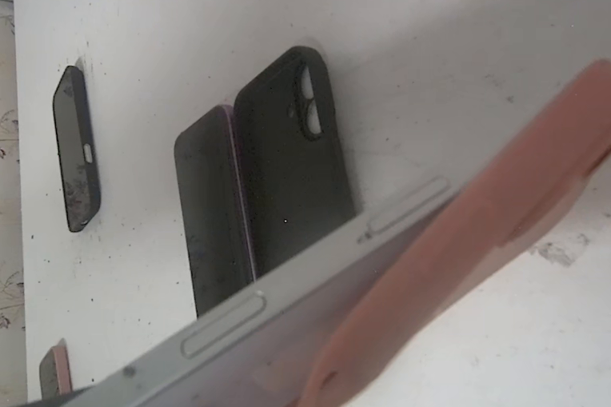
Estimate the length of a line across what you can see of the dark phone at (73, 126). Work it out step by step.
True size: about 15.6 cm
Edge pixels: (66, 67), (85, 225)
Apparent size = sqrt((85 - 66)^2 + (225 - 67)^2) = 159 px
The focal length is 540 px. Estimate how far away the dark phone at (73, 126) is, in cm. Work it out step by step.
Depth = focal length * true size / apparent size = 540 * 15.6 / 159 = 53.0 cm
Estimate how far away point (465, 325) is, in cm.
20.1
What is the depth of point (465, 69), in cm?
20.3
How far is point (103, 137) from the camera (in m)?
0.501
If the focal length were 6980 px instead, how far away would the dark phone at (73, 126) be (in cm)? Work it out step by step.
Depth = focal length * true size / apparent size = 6980 * 15.6 / 159 = 684.8 cm
